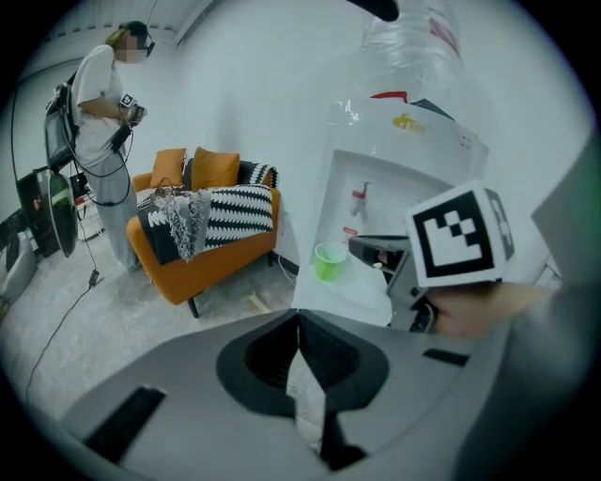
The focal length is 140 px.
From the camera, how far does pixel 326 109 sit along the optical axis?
464 millimetres

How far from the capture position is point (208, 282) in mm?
579

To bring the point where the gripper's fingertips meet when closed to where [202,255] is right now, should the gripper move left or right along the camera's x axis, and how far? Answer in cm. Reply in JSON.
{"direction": "left", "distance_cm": 39.1}

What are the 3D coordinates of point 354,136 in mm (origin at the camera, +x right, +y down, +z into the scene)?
(96, -186, 212)

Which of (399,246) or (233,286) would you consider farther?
(233,286)

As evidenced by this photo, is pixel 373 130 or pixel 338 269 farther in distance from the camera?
pixel 338 269

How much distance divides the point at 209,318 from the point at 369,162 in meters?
0.906

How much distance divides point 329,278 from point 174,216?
486 millimetres

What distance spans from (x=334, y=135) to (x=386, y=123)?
95mm

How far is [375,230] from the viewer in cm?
29.0

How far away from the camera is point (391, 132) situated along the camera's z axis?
17.6cm

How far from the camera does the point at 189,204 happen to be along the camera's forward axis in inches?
15.15

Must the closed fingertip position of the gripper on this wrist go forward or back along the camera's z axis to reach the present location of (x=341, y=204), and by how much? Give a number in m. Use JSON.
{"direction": "forward", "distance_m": 0.195}

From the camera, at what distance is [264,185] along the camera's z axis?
2.317 ft

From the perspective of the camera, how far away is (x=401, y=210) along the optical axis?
246 mm

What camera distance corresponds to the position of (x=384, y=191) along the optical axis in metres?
0.250

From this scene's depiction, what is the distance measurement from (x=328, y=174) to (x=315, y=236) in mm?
146

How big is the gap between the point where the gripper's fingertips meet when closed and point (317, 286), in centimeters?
28.6

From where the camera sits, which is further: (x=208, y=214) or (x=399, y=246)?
(x=208, y=214)

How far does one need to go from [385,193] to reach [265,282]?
2.704ft

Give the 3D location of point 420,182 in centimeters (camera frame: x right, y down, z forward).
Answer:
(21.6, -10.5, 20.1)

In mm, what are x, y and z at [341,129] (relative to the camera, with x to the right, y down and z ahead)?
(75, -206, 217)

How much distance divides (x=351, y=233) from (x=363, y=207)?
0.224ft

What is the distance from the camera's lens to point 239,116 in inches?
27.68

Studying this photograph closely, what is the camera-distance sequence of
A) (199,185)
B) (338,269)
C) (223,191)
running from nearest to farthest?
(338,269) < (223,191) < (199,185)

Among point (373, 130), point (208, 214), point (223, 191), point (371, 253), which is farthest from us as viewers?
point (223, 191)

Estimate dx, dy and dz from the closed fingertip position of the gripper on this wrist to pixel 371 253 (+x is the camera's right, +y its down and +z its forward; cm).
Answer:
(7.6, -3.8, 4.8)
